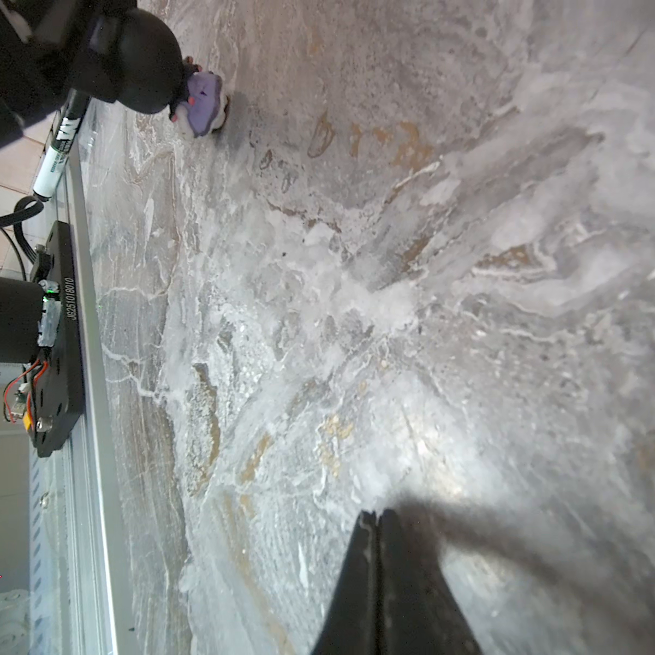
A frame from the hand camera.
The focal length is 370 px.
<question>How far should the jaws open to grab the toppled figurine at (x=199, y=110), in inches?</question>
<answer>Approx. 1.0 inches.</answer>
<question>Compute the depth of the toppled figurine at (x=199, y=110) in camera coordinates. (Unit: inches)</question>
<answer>Approx. 7.0 inches.</answer>
